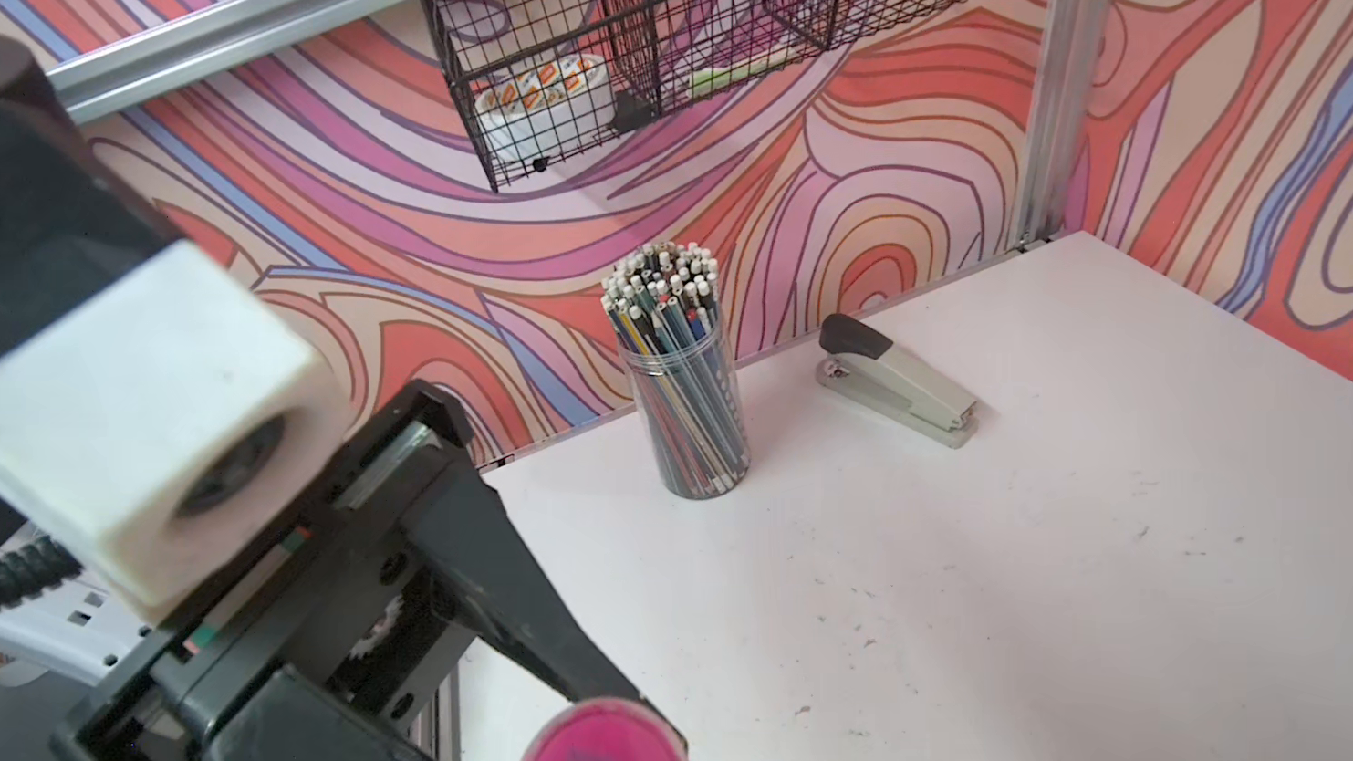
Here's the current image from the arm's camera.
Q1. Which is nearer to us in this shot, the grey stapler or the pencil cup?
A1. Pretty sure it's the pencil cup.

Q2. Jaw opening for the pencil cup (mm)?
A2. About 75 millimetres.

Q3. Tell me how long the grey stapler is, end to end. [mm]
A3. close to 146 millimetres

